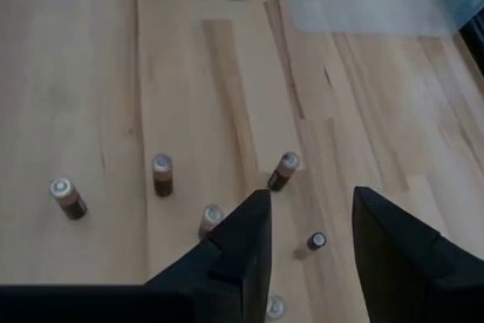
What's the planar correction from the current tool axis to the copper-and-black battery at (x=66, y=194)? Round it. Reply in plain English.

The in-plane displacement from the gripper axis to the copper-and-black battery at (x=66, y=194) amounts to 14cm to the left and 6cm down.

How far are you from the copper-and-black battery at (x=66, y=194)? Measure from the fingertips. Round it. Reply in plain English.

The separation between the fingertips and the copper-and-black battery at (x=66, y=194) measures 19cm.

